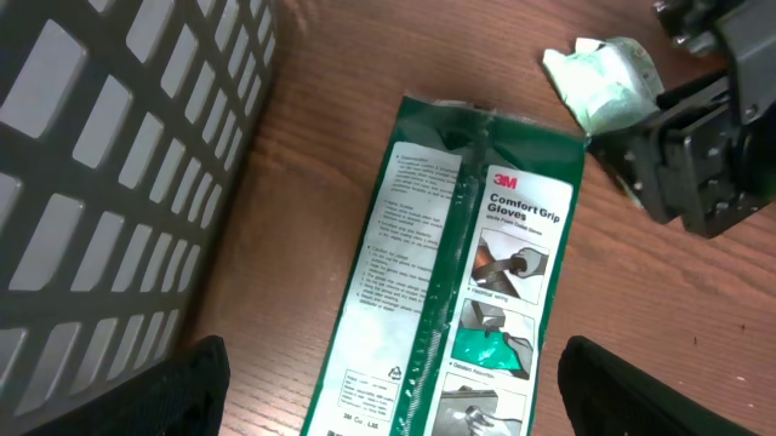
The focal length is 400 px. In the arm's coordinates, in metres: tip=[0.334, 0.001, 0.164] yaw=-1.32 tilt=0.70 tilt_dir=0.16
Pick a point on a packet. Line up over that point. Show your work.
Packet: pixel (432, 361)
Spot straight below the gripper: (368, 332)
Error right in the picture ≈ 0.040 m
Error up in the picture ≈ -0.017 m
Picture right, in the arm's axes = (cos(yaw), sin(yaw)) = (cos(-1.32), sin(-1.32)) = (0.248, -0.969)
Picture up, in the arm's axes = (-sin(yaw), cos(yaw)) = (0.969, 0.248)
Move = error right * picture right + error up * picture up = 0.040 * (0.248, -0.969) + (-0.017) * (0.969, 0.248) = (-0.007, -0.043) m
Goal = tip + move = (0.334, 0.001) + (-0.007, -0.043) = (0.327, -0.042) m
Length of the move = sqrt((-0.007)^2 + (-0.043)^2) = 0.044 m
Lined up before moving (within 0.02 m)? 0.044 >= 0.02, so no
